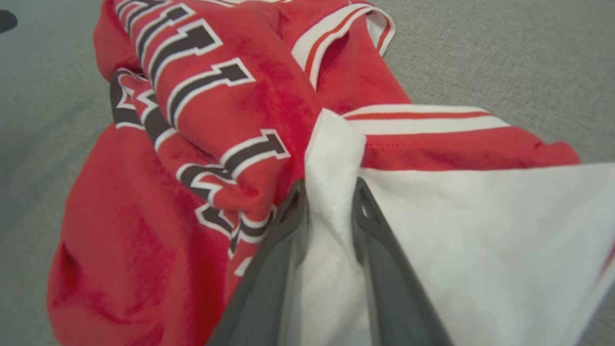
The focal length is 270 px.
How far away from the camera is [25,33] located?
29.7 cm

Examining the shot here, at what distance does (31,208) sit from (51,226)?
0.026 m

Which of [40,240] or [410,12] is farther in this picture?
[410,12]

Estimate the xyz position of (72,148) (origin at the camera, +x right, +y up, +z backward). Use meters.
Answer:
(-0.148, 0.015, -0.168)

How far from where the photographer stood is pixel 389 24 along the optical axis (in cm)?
15.9

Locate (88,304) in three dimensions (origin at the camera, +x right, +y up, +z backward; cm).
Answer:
(-8.3, -5.0, -10.2)

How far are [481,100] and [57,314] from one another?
0.197m

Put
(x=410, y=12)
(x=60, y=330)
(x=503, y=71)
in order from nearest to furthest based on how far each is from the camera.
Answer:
(x=60, y=330) < (x=503, y=71) < (x=410, y=12)

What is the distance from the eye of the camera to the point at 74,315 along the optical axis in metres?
0.100

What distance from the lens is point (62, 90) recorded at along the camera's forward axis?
207 millimetres

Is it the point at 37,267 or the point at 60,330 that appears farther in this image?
the point at 37,267

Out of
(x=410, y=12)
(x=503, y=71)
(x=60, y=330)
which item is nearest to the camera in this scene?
(x=60, y=330)

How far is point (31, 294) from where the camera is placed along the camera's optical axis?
0.413 ft

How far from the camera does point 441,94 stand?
0.415 ft

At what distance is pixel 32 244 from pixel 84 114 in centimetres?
9.0

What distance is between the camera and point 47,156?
0.561 ft

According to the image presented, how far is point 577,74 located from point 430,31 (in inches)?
3.07

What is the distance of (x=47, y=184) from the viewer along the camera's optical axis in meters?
0.158

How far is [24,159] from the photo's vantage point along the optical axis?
0.176m

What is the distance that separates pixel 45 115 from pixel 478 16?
31.0 centimetres

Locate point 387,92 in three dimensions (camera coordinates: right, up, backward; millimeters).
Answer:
(39, 39, -126)

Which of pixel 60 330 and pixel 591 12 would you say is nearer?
pixel 60 330

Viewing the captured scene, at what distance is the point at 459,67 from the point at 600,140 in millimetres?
68
